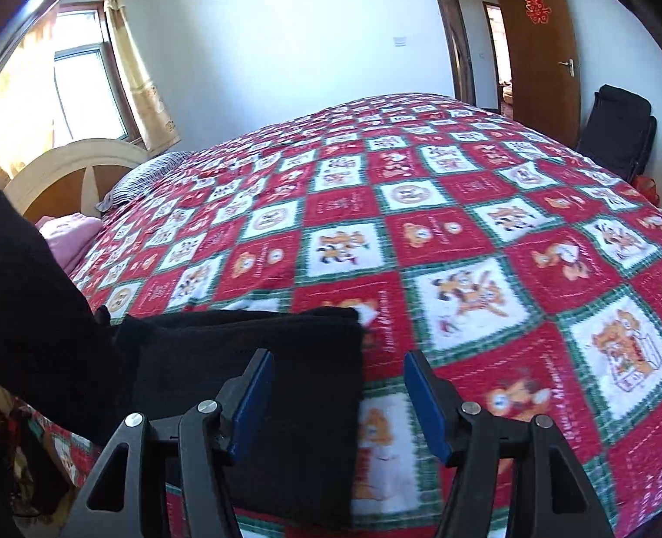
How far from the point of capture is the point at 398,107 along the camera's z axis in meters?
0.870

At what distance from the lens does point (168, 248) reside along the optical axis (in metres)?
0.415

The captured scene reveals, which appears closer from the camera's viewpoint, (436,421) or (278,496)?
(436,421)

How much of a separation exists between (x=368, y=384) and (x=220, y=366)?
10.8cm

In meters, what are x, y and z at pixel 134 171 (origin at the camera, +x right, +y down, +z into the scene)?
(-1.127, -0.575, 1.157)

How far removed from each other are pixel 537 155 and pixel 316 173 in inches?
16.84

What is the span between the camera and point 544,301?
0.146 metres

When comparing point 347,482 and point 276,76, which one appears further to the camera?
point 276,76

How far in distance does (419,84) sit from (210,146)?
198.6 centimetres

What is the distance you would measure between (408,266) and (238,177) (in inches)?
21.07

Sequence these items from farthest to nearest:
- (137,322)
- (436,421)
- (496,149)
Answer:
(496,149), (137,322), (436,421)

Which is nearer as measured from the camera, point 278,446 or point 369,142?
point 278,446

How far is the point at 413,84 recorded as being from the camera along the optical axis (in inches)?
72.73

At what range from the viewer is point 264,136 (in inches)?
39.35

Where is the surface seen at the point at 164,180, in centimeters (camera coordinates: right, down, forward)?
(-76.8, -42.1, 101.5)

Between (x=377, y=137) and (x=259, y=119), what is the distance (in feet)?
6.527

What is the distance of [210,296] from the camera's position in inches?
10.54

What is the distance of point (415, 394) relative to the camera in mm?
89

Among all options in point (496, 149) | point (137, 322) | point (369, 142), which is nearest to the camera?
point (137, 322)

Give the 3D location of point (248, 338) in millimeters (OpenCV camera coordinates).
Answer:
(-61, 51, 185)

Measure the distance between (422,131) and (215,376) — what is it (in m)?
0.648

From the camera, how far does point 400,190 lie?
346mm

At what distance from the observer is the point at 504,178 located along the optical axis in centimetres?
31.4
